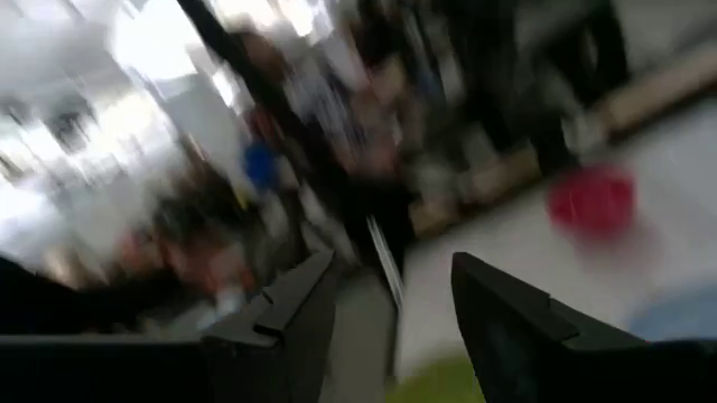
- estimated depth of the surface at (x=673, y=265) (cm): 38
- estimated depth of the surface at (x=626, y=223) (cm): 46
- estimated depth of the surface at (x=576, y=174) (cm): 60
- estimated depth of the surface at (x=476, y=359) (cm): 9
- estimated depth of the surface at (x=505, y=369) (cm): 7
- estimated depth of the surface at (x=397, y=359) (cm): 53
